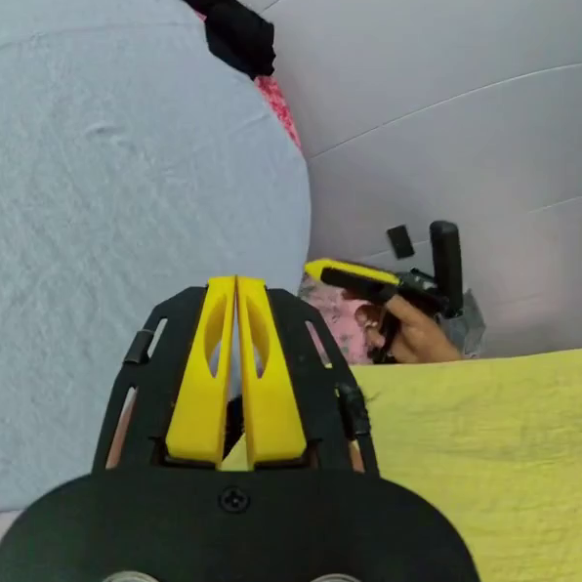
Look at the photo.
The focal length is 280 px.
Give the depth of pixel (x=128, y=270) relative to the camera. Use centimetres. About 33.9 cm.
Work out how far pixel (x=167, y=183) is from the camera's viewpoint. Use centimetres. About 42.7 cm.
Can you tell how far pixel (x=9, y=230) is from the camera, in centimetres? About 20.0 cm.
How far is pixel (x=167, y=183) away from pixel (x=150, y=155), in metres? About 0.059 m.
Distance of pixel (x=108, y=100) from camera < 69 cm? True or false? True.
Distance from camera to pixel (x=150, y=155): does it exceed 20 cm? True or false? True.
